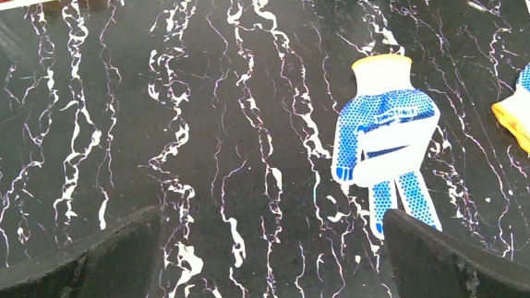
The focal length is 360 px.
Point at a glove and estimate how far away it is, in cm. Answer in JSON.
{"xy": [386, 126], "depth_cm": 40.0}
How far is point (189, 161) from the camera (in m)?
0.418
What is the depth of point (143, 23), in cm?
49.9
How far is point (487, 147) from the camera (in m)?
0.405
